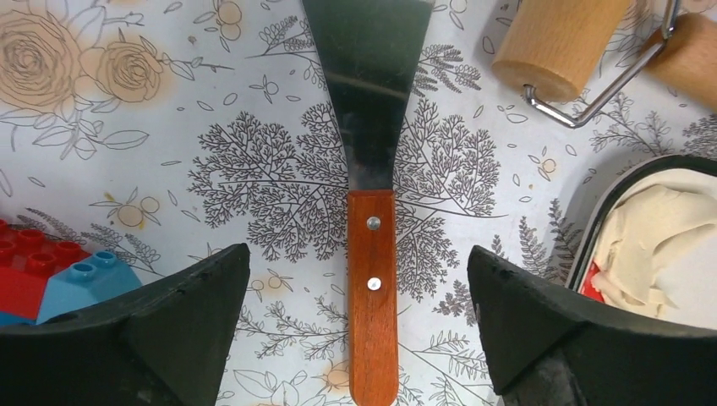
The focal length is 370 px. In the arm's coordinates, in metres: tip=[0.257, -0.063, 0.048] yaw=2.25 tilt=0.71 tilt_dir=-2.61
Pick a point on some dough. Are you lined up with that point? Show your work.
Dough: at (663, 220)
Where the gripper would land, going straight down: (349, 236)
Gap right in the image ≈ 0.167 m
Gap up in the image ≈ 0.004 m
Image right, in the arm's axes = (cos(yaw), sin(yaw)) = (cos(2.25), sin(2.25)) = (-0.628, 0.778)
Image up, in the arm's axes = (-sin(yaw), cos(yaw)) = (-0.778, -0.628)
Move = gap right × image right + gap up × image up = 0.167 × (-0.628, 0.778) + 0.004 × (-0.778, -0.628) = (-0.108, 0.127) m
New position = tip + move = (0.257, -0.063) + (-0.108, 0.127) = (0.149, 0.064) m
Length of the move = √((-0.108)² + 0.127²) = 0.167 m
Lined up (within 0.02 m)? 0.167 ≥ 0.02, so no
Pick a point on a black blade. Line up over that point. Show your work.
Black blade: at (367, 31)
Where the gripper would land, going straight down: (349, 236)
Gap right in the image ≈ 0.010 m
Gap up in the image ≈ 0.096 m
Image right, in the arm's axes = (cos(yaw), sin(yaw)) = (cos(2.25), sin(2.25)) = (-0.628, 0.778)
Image up, in the arm's axes = (-sin(yaw), cos(yaw)) = (-0.778, -0.628)
Move = gap right × image right + gap up × image up = 0.010 × (-0.628, 0.778) + 0.096 × (-0.778, -0.628) = (-0.081, -0.053) m
New position = tip + move = (0.257, -0.063) + (-0.081, -0.053) = (0.176, -0.116) m
Length of the move = √((-0.081)² + (-0.053)²) = 0.097 m
Lined up before moving (within 0.02 m)? 0.097 ≥ 0.02, so no
